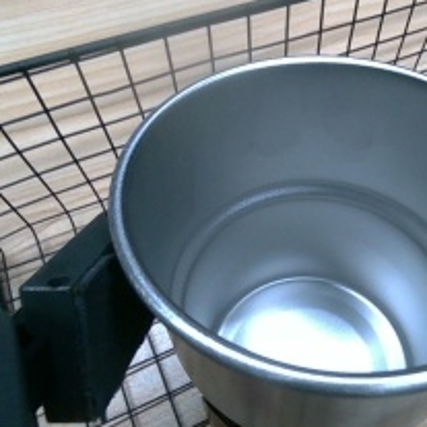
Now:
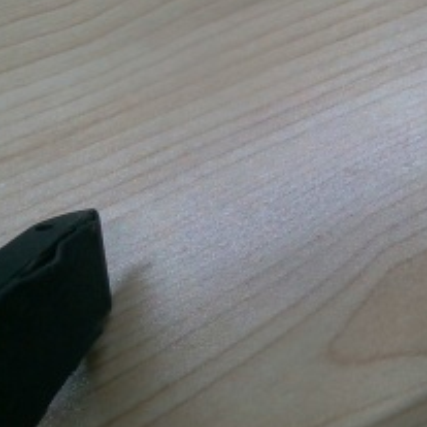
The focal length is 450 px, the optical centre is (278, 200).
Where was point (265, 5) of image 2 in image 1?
out of view
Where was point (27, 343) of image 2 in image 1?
on the gripper
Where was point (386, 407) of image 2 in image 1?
out of view
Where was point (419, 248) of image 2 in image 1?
out of view
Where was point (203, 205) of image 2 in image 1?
out of view
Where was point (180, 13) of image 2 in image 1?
out of view
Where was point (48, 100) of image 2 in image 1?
out of view
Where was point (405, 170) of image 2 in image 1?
out of view
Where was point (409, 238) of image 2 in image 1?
out of view
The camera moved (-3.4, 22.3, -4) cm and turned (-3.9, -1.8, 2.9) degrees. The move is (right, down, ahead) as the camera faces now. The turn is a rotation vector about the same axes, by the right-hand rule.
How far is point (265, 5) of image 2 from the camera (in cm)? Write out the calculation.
In image 1: out of view, so can't triangulate
Estimated depth: about 13.8 cm
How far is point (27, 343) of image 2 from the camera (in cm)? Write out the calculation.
In image 1: it moves with the camera, so can't triangulate
Estimated depth: about 6.4 cm
